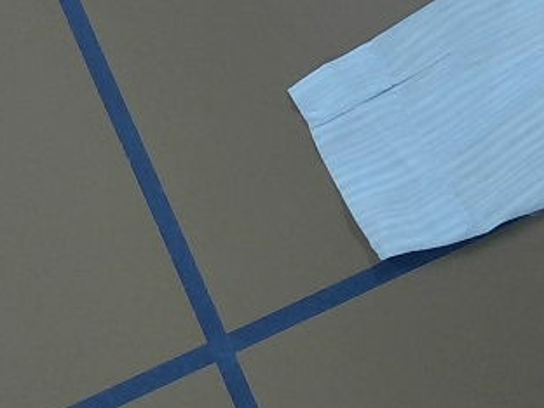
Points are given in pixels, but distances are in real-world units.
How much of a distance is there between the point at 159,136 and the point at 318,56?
0.09 meters

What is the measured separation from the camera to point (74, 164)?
41.0 cm

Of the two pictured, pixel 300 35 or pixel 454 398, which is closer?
pixel 454 398

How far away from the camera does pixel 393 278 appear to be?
395 mm

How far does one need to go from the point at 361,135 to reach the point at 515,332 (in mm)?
121

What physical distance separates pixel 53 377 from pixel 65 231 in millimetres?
71

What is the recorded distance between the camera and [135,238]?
40.4cm

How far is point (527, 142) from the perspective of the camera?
397mm

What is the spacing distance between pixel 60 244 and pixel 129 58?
100mm

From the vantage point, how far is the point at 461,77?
1.325 feet

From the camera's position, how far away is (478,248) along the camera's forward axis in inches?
15.55

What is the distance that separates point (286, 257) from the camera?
1.308 ft

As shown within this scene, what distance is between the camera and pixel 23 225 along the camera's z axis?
1.337 feet

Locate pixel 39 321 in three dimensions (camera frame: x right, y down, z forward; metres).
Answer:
(-0.113, 0.057, 0.401)

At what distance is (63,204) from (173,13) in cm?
11.2

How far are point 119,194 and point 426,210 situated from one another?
0.497 ft

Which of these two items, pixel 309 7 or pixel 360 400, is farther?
pixel 309 7

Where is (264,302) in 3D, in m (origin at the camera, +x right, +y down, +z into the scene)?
(-0.004, 0.048, 0.396)

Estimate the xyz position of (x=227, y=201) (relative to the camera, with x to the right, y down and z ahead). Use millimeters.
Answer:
(-22, -1, 404)

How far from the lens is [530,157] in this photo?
0.40m
